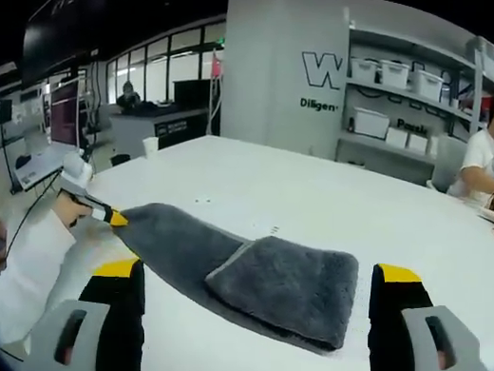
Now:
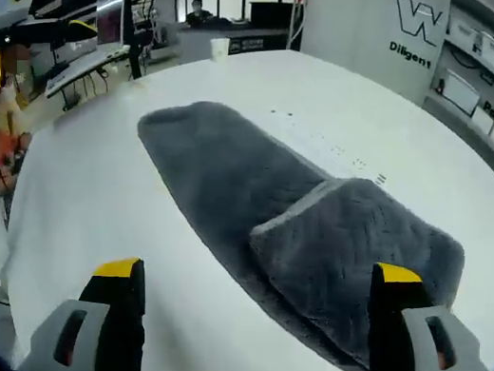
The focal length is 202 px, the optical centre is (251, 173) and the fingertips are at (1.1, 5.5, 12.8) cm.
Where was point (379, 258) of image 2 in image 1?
[285, 277]
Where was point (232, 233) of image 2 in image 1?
[196, 282]
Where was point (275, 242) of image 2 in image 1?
[220, 280]
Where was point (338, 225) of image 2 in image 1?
[254, 265]
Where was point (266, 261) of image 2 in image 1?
[219, 291]
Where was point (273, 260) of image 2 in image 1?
[222, 289]
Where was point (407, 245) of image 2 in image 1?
[304, 266]
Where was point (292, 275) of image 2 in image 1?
[234, 294]
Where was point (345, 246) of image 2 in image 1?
[261, 275]
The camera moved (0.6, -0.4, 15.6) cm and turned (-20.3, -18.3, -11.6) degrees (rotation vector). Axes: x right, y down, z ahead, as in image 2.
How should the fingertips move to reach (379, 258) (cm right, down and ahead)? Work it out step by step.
In image 1: (285, 277)
Lens distortion: too large to triangulate
Depth ≈ 15.1 cm
Right of the camera ≈ 12.2 cm
Down from the camera ≈ 8.0 cm
From the fingertips = (right, down, depth) − fingertips = (12.2, 8.0, 15.1) − (1.1, 5.5, 12.8) = (11.1, 2.5, 2.3) cm
If I closed now, would that point be between the fingertips? no
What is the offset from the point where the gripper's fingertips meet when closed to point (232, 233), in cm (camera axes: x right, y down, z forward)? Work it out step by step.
In image 1: (196, 282)
Lens distortion: too large to triangulate
Depth ≈ 18.8 cm
Right of the camera ≈ -1.8 cm
Down from the camera ≈ 5.8 cm
From the fingertips = (right, down, depth) − fingertips = (-1.8, 5.8, 18.8) − (1.1, 5.5, 12.8) = (-2.9, 0.3, 6.0) cm
If I closed now, would that point be between the fingertips? no
